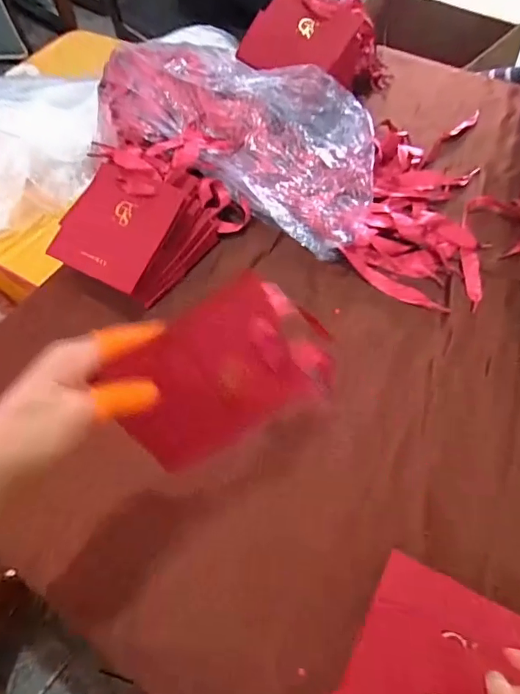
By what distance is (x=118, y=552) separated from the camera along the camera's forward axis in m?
0.433

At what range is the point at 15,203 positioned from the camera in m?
0.715

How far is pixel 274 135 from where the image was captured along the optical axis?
2.081 ft

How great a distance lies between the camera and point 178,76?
65.9 centimetres

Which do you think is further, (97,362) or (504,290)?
(504,290)

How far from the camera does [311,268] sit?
58.9 centimetres

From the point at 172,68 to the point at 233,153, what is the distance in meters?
0.175

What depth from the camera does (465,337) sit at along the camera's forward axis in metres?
0.523

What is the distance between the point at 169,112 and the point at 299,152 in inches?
7.57

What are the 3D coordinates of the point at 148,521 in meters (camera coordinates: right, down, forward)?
(-0.111, 0.174, 0.449)

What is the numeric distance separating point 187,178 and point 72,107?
1.197 ft

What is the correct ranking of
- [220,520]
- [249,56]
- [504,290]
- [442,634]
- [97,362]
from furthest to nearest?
[249,56] → [504,290] → [220,520] → [442,634] → [97,362]

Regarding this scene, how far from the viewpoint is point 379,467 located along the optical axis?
17.80 inches

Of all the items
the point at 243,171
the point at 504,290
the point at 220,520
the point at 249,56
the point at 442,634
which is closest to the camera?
the point at 442,634

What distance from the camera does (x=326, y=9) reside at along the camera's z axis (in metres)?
0.685

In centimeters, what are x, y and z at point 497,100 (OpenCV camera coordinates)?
(39.4, -40.8, 74.6)

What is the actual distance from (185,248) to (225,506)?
312 millimetres

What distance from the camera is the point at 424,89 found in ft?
2.568

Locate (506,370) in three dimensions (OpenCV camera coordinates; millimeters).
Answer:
(272, 26, 496)

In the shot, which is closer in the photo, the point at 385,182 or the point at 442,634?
the point at 442,634

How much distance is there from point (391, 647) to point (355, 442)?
177mm

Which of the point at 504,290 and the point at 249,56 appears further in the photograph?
the point at 249,56

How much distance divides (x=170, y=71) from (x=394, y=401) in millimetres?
567
